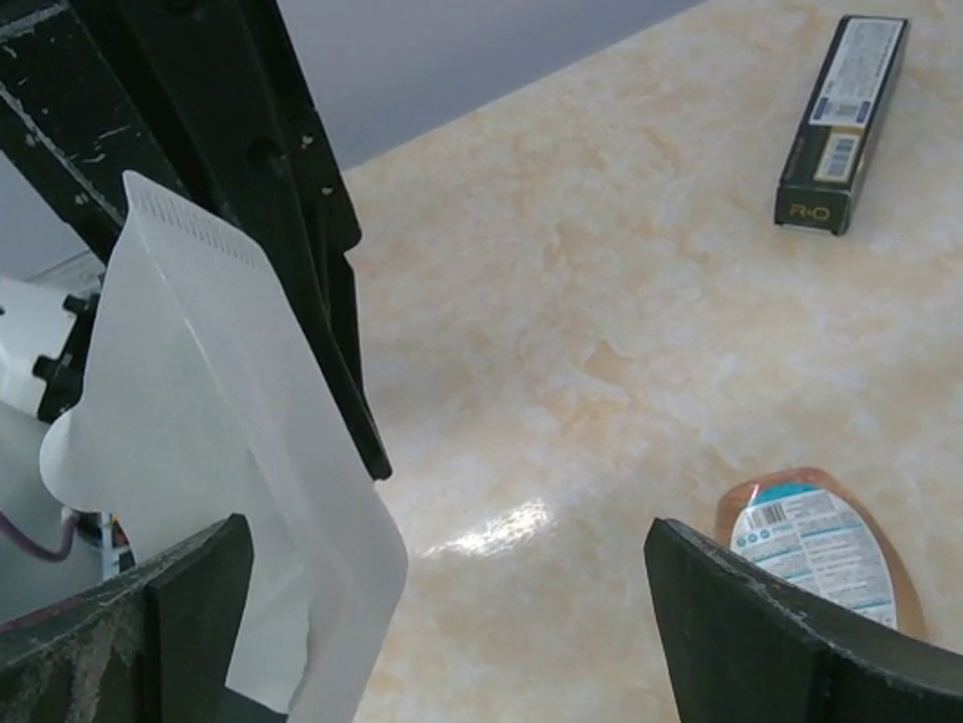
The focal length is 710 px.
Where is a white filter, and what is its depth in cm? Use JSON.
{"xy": [206, 420], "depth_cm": 12.7}
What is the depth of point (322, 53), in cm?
64.5
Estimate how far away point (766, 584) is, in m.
0.106
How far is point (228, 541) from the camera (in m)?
0.134
